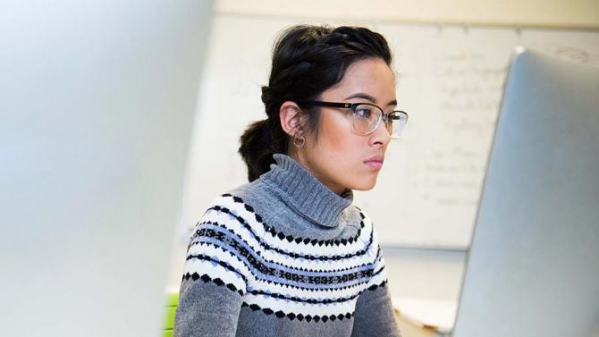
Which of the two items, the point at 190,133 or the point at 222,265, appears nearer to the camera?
the point at 190,133

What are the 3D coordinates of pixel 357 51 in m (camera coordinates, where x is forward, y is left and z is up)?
(1.00, -0.09, 0.19)

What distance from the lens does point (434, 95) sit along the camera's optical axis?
249 cm

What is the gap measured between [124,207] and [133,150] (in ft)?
0.08

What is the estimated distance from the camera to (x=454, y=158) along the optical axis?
251cm

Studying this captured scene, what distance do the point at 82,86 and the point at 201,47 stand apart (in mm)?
50

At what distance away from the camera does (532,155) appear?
46 cm

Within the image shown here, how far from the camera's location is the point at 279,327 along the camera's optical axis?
88cm

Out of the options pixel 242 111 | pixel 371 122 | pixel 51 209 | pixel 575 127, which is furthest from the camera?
pixel 242 111

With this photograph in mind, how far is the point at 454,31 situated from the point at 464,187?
63 cm

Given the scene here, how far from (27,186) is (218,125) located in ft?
7.27

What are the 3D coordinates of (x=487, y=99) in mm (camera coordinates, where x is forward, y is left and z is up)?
(2502, -766, 280)

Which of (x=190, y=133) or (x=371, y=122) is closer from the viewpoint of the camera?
(x=190, y=133)

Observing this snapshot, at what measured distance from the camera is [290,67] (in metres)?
1.04

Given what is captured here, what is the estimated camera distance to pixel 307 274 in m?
0.92

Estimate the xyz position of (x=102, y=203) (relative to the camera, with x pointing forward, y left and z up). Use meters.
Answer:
(0.25, 0.08, -0.01)

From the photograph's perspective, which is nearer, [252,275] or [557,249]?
[557,249]

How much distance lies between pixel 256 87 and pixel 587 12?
1.42m

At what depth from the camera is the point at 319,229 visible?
960 mm

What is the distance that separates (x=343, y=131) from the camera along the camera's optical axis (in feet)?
3.15

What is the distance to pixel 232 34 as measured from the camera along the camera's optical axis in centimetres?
244

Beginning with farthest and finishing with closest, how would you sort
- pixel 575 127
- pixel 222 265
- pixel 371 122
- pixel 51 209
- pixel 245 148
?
1. pixel 245 148
2. pixel 371 122
3. pixel 222 265
4. pixel 575 127
5. pixel 51 209

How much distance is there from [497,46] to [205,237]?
6.61ft
